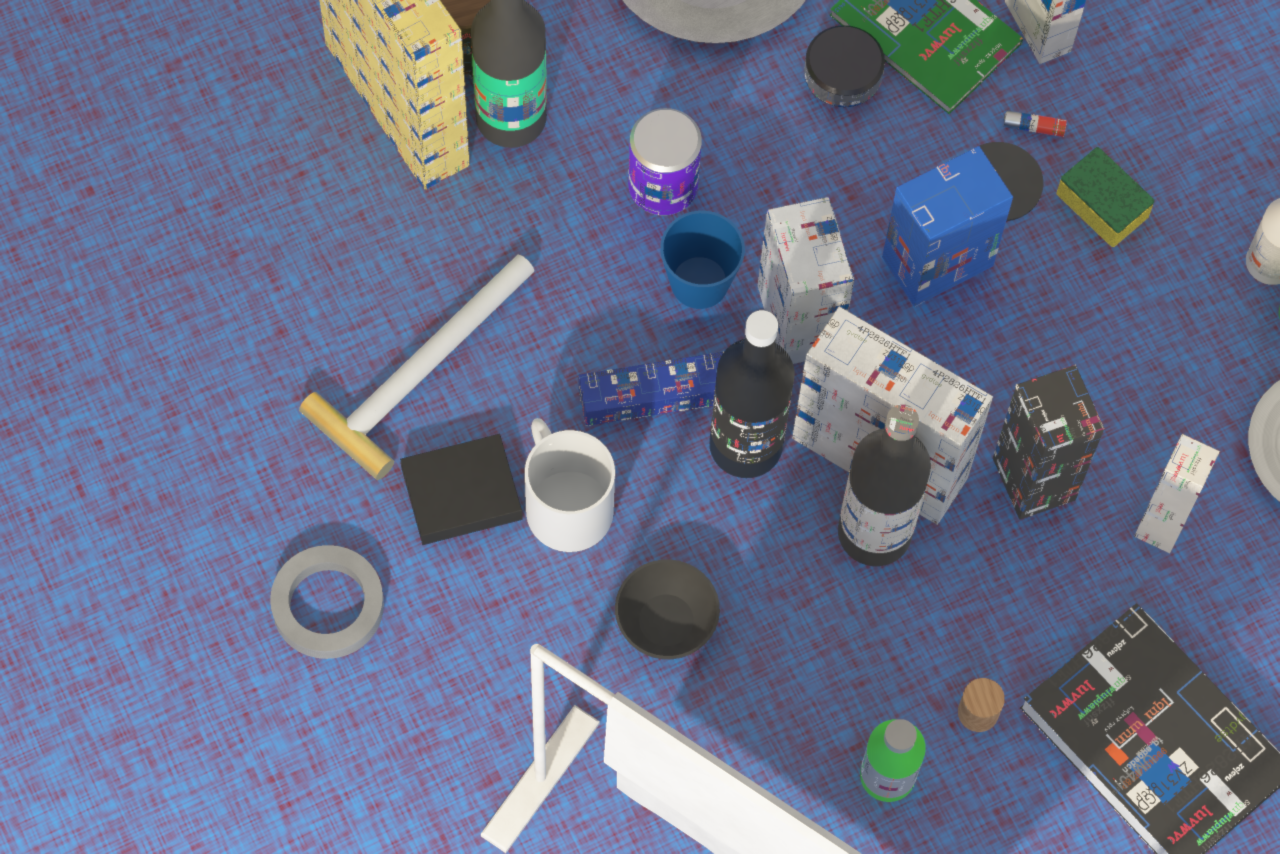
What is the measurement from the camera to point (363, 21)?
3313 mm

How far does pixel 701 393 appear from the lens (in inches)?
131.97

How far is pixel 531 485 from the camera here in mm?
3314

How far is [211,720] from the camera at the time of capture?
3250 millimetres

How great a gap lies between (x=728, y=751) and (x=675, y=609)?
0.16 metres

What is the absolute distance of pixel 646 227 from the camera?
3.46 metres

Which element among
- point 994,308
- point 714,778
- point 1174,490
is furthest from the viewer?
point 994,308

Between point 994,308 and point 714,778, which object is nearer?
point 714,778

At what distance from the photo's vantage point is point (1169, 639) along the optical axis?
3269mm

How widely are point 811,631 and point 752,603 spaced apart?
0.07 m

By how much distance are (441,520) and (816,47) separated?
66.6 cm

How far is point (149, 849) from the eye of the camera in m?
3.20

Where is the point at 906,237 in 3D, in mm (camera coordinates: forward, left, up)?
(3349, -272, 193)

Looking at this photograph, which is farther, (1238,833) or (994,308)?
(994,308)

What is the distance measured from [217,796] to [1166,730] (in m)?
0.94

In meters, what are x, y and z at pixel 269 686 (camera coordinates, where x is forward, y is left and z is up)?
(3.264, 0.369, -0.258)

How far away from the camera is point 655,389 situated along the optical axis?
335.2 cm

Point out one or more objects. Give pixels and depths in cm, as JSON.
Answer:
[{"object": "box", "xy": [461, 489], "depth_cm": 331.7}]
